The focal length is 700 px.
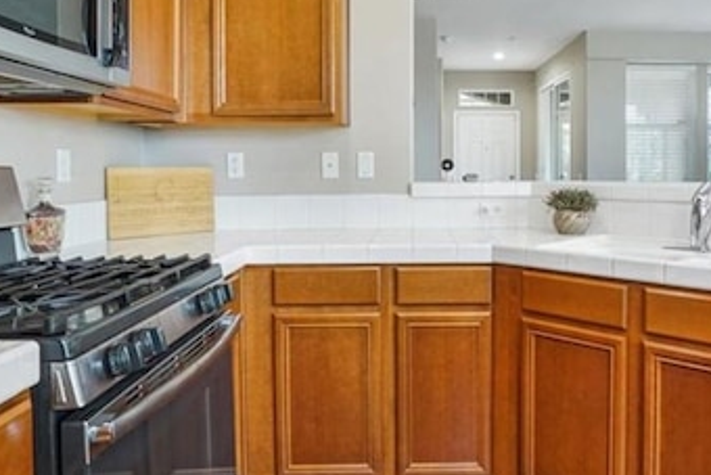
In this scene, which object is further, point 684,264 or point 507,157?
point 507,157

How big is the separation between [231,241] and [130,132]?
677 mm

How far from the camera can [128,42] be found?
1.88 metres

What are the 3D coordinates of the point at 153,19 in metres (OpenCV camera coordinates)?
(-0.61, -0.67, 2.24)

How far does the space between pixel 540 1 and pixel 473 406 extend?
14.6ft

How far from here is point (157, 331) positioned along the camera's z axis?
4.37ft

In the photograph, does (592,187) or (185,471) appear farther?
(592,187)

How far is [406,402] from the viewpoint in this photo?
235cm

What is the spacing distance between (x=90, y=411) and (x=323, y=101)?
1605mm

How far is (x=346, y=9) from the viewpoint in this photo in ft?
8.60

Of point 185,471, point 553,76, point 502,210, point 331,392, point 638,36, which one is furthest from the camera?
point 553,76

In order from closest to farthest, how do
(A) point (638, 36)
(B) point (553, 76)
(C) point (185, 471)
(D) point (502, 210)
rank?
(C) point (185, 471), (D) point (502, 210), (A) point (638, 36), (B) point (553, 76)

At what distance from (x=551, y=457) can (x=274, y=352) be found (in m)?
0.95

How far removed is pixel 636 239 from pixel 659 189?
0.65ft

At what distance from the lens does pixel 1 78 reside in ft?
5.27

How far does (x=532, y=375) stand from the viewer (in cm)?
221

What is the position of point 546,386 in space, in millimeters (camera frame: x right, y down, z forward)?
(605, 467, 2160)

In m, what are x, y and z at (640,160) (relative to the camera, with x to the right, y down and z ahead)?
(3.10, -0.84, 7.31)

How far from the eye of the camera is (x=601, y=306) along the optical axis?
195 cm

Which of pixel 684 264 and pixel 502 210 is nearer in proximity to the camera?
pixel 684 264

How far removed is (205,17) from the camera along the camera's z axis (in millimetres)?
2499

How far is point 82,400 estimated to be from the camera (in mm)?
1059

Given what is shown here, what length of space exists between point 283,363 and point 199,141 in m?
1.04
